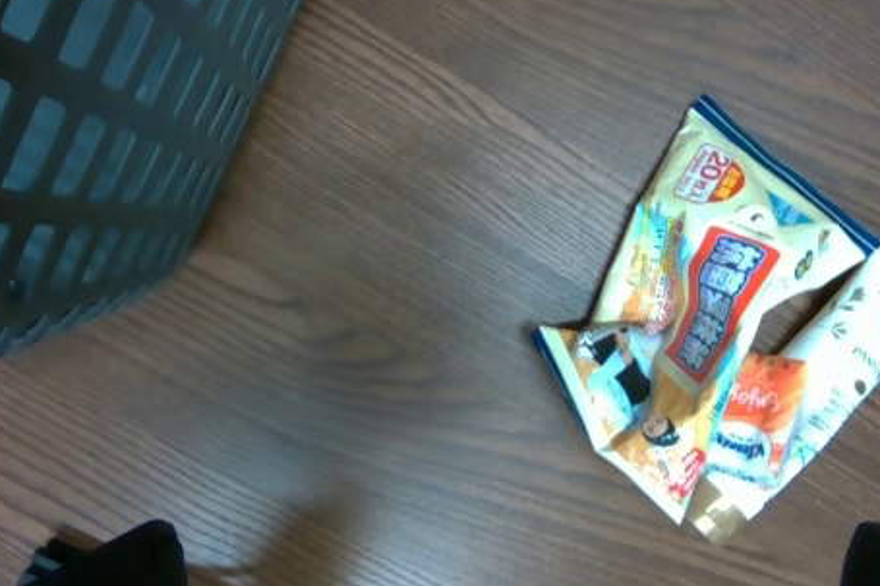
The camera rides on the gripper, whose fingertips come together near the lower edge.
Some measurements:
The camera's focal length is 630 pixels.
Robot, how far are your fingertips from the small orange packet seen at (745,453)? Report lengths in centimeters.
Around 29.8 centimeters, I'd say.
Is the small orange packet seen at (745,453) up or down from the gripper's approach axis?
It's down in the gripper's frame.
